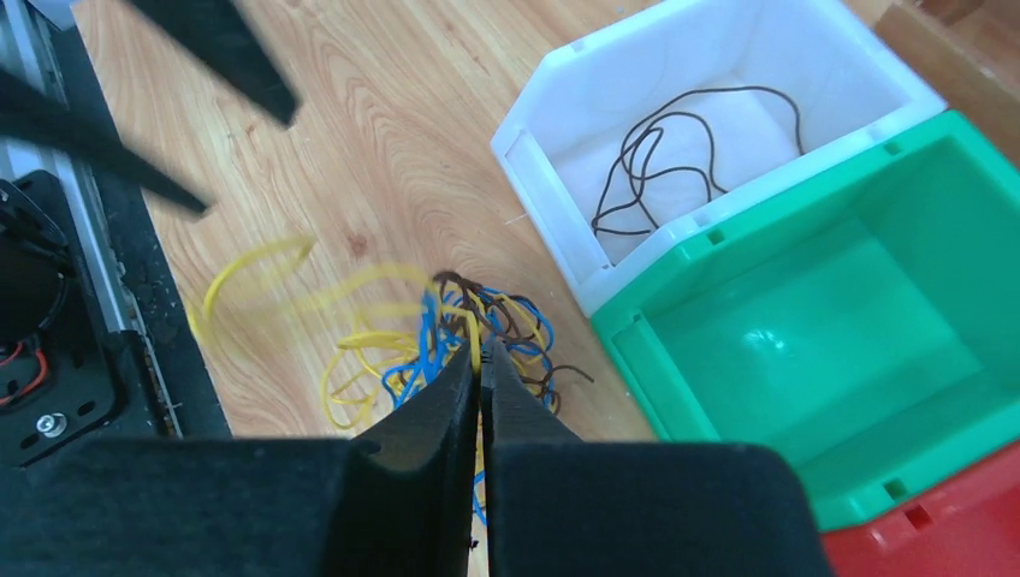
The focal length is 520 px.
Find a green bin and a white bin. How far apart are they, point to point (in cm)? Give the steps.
Green bin: at (812, 335), depth ≈ 27.5 cm
White bin: at (795, 47), depth ≈ 27.9 cm
Gap in the image plane ≈ 15.7 cm
Depth gap = 27.9 - 27.5 = 0.4 cm
Total distance = sqrt(gap in the image plane^2 + depth gap^2) = sqrt(15.7^2 + 0.4^2) = 15.7 cm
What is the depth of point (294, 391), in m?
0.30
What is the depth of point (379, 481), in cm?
4.3
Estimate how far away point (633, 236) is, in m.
0.31
